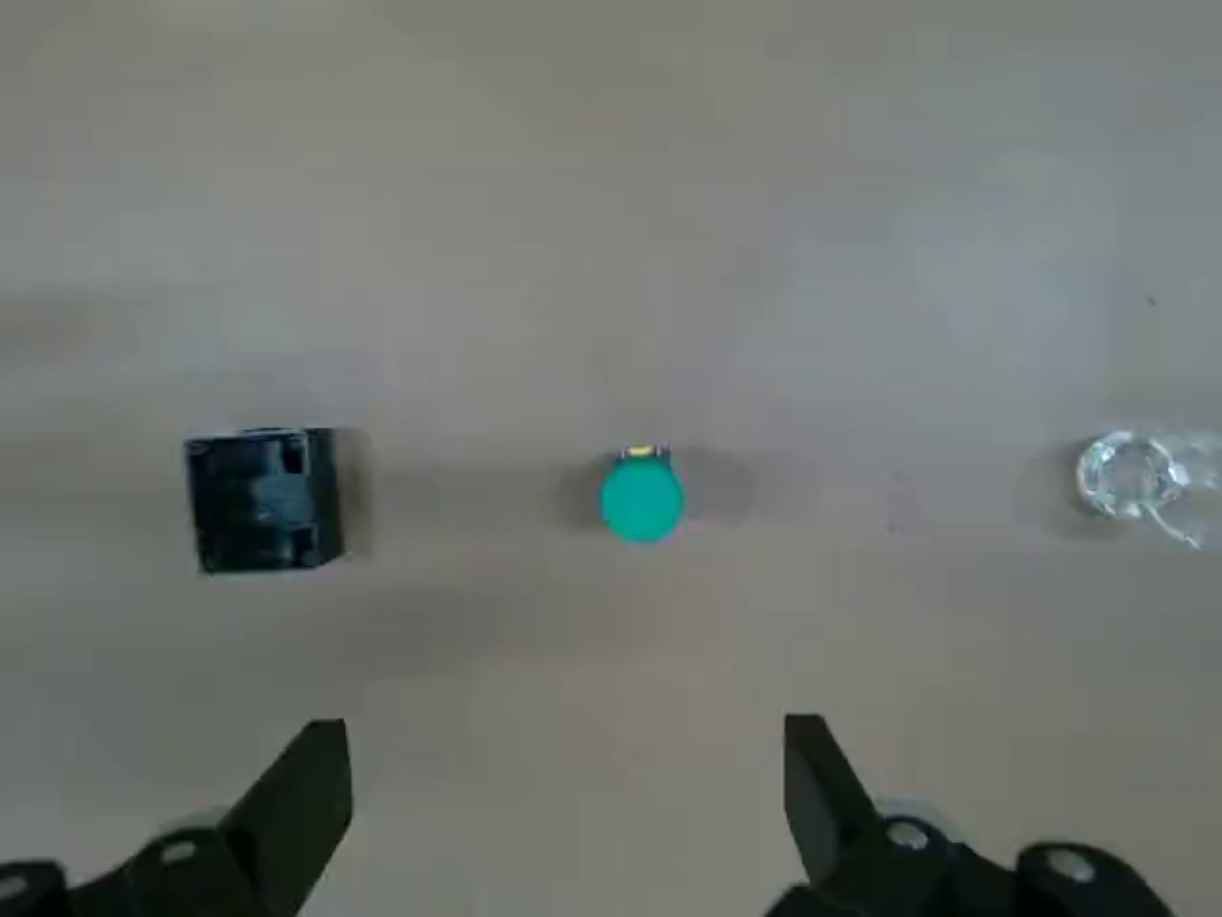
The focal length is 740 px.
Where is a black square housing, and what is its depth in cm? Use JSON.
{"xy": [264, 486], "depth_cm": 40.4}
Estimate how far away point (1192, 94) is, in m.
0.37
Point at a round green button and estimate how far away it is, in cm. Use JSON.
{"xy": [642, 491], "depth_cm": 33.9}
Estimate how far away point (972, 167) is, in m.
0.38
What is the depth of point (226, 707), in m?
0.45
